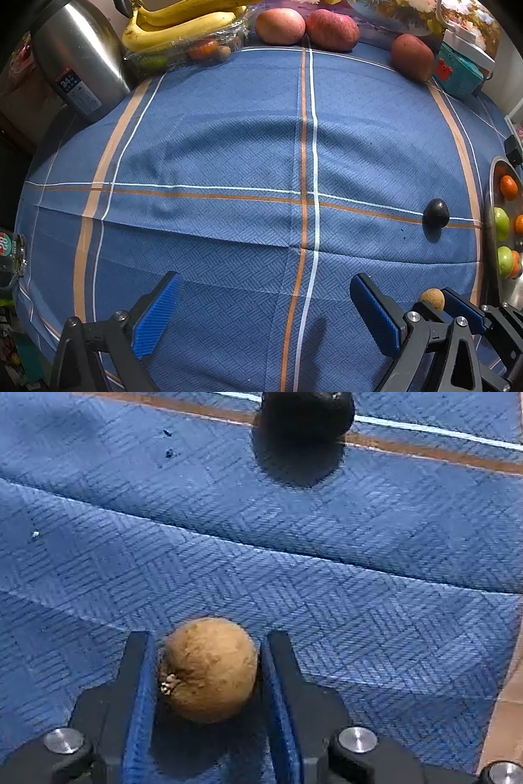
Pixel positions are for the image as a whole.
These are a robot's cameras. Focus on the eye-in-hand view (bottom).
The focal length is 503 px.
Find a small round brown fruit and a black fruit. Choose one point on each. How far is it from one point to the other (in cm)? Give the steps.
Small round brown fruit: at (209, 669), depth ≈ 11.4 cm
Black fruit: at (306, 401), depth ≈ 13.3 cm
Offset in the image plane ≈ 7.3 cm
Depth offset = 13.3 − 11.4 = 1.9 cm
Distance = √(offset in the image plane² + depth offset²) = √(7.3² + 1.9²) = 7.5 cm
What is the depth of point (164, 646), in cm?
12.4
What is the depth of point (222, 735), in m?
0.130
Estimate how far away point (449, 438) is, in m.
0.141
